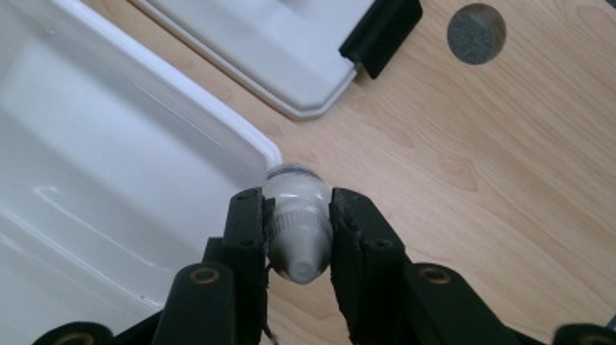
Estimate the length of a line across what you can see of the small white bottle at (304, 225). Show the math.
Actual size ≈ 1.6 cm
Opposite edges: (271, 225), (329, 225)
Size in pixels = 329 − 271 = 58 px
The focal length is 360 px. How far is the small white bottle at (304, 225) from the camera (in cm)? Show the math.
Distance = focal length × actual size ÷ size in pixels = 360 × 1.6 ÷ 58 = 9.9 cm
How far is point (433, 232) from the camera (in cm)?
30.9
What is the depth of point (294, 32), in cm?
26.7
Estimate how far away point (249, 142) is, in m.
0.175
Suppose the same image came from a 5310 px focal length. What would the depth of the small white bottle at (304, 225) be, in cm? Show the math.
Distance = focal length × actual size ÷ size in pixels = 5310 × 1.6 ÷ 58 = 146.5 cm
